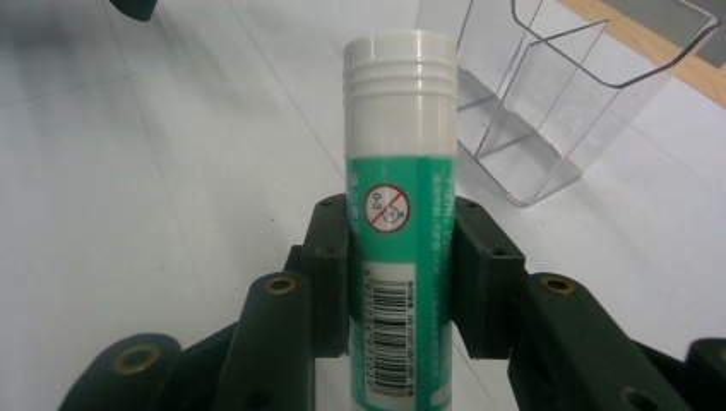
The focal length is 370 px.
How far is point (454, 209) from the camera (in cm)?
8.8
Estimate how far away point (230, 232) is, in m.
0.193
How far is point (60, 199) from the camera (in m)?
0.196
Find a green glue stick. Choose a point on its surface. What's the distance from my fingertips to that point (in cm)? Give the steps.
Where the fingertips would meet: at (391, 233), depth ≈ 11.2 cm
Green glue stick: at (399, 77), depth ≈ 7.8 cm
Ahead = object depth - fingertip depth = 7.8 - 11.2 = -3.4 cm
Right of the fingertips ≈ -0.1 cm
Down from the fingertips ≈ -3.5 cm
Total distance = sqrt(ahead^2 + right^2 + down^2) = sqrt((-3.4)^2 + (-0.1)^2 + (-3.5)^2) = 4.9 cm
